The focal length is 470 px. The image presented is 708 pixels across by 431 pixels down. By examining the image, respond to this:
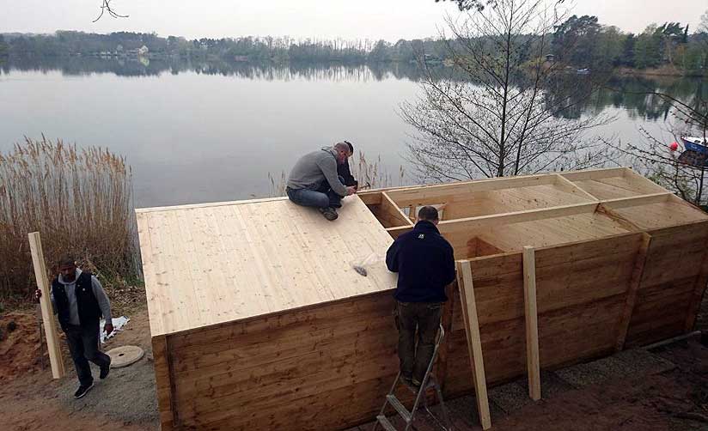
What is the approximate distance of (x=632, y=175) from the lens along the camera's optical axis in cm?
714

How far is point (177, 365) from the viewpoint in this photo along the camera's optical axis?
3588mm

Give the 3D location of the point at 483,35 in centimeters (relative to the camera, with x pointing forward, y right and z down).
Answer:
(1052, 290, -404)

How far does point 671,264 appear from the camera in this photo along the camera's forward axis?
571 centimetres

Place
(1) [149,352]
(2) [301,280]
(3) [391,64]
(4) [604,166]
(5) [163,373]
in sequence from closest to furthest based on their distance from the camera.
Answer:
(5) [163,373] < (2) [301,280] < (1) [149,352] < (4) [604,166] < (3) [391,64]

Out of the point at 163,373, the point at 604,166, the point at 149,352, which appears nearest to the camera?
the point at 163,373

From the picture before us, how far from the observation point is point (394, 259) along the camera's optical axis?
4.05 m

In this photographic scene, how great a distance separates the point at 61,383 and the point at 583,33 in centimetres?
1247

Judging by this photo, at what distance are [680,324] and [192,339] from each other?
6.09 m

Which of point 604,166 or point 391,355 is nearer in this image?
point 391,355

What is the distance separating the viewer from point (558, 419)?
4.55m

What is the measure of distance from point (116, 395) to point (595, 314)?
212 inches

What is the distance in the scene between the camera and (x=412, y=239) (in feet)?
12.7

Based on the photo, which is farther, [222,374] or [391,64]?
[391,64]

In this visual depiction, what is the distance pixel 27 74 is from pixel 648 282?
42.4 m

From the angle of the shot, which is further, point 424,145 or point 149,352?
point 424,145

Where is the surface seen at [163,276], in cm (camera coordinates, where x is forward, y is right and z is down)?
(405, -164, 53)

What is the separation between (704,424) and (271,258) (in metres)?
4.38

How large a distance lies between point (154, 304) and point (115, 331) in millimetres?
3274

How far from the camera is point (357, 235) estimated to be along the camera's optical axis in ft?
16.0

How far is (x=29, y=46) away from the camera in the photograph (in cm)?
4153

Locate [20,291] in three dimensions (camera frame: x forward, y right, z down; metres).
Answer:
(7.66, -5.45, 1.24)

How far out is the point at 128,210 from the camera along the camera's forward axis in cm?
911
